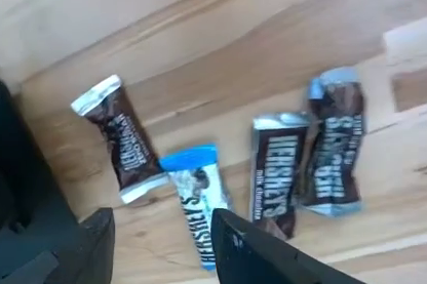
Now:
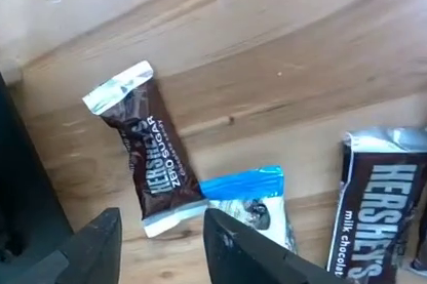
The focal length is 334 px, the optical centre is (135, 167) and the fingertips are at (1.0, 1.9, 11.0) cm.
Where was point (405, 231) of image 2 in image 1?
[297, 180]
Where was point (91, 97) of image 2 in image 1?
[77, 103]
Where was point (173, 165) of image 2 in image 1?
[140, 148]
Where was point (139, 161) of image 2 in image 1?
[114, 147]
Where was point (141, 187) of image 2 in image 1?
[117, 166]
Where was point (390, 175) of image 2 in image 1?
[281, 144]
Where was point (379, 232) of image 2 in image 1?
[280, 183]
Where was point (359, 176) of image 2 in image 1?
[262, 146]
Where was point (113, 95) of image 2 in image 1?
[93, 101]
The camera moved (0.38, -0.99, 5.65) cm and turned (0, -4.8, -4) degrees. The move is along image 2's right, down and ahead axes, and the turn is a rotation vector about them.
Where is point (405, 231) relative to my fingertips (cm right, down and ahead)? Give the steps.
In image 1: (297, 180)
Lens distortion: small
With the camera's turn undone = (297, 180) rotated by (0, 4.8, 4) degrees = (332, 193)
Shift in x = 332 - 405 = -73 px
Pixels from centre = 332 - 135 = 197 px
Depth = (focal length * move right - pixels from centre * move ahead) / shift = (334 * 0.38 - 197 * 5.65) / (-73) = (126.92 - 1113.05) / (-73) = -986.13 / (-73) = 13.5 cm
Right of the camera ≈ 11.1 cm
Down from the camera ≈ 2.6 cm
Offset = (right, down, depth) - fingertips = (11.1, 2.6, 13.5) - (1.0, 1.9, 11.0) = (10.1, 0.7, 2.5) cm
Between the fingers? no
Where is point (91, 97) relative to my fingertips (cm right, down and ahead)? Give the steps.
In image 1: (77, 103)
Lens distortion: small
With the camera's turn undone = (77, 103) rotated by (0, 4.8, 4) degrees = (110, 101)
Shift in x = 110 - 91 = 19 px
Pixels from centre = 110 - 135 = -25 px
Depth = (focal length * move right - pixels from centre * move ahead) / shift = (334 * 0.38 - (-25) * 5.65) / 19 = (126.92 - (-141.25)) / 19 = 268.17 / 19 = 14.1 cm
Right of the camera = (x - centre x) * depth / focal length = (91 - 135) * 14.1 / 334 = -1.9 cm
Down from the camera = (y - centre y) * depth / focal length = (97 - 167) * 14.1 / 334 = -3.0 cm
Offset = (right, down, depth) - fingertips = (-1.9, -3.0, 14.1) - (1.0, 1.9, 11.0) = (-2.9, -4.9, 3.1) cm
Between the fingers? no
